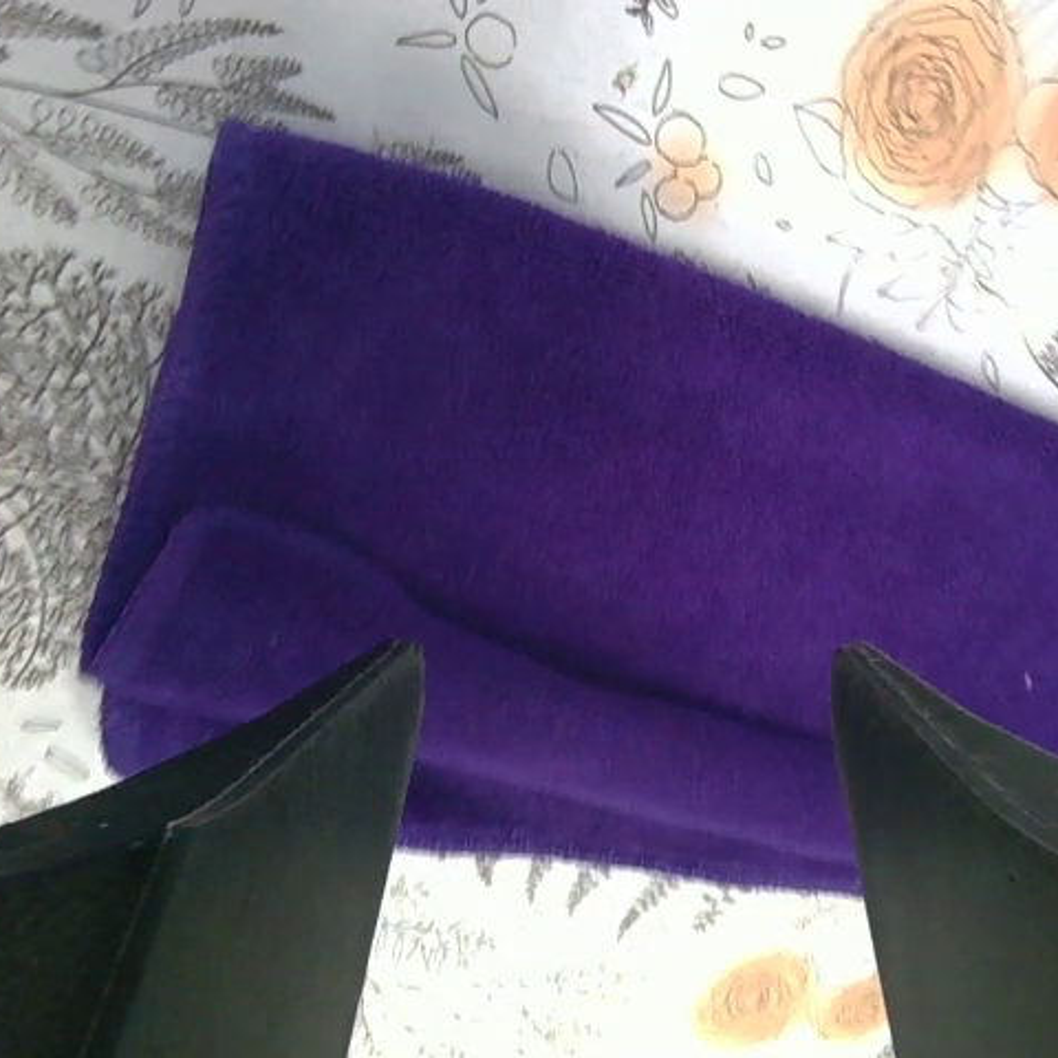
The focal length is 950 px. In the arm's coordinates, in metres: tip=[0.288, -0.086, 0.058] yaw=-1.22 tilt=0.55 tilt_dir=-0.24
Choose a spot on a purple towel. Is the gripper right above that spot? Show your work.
Purple towel: pixel (516, 452)
Spot straight below the gripper: (554, 549)
Error right in the image ~ -0.006 m
Error up in the image ~ 0.020 m
Image right, in the arm's axes = (cos(yaw), sin(yaw)) = (cos(-1.22), sin(-1.22)) = (0.344, -0.939)
Image up, in the arm's axes = (-sin(yaw), cos(yaw)) = (0.939, 0.344)
Move = error right * image right + error up * image up = -0.006 * (0.344, -0.939) + 0.020 * (0.939, 0.344) = (0.017, 0.013) m
Goal = tip + move = (0.288, -0.086) + (0.017, 0.013) = (0.305, -0.073) m
Distance to move = sqrt(0.017**2 + 0.013**2) = 0.021 m
Lined up (within 0.02 m)? 0.021 >= 0.02, so no
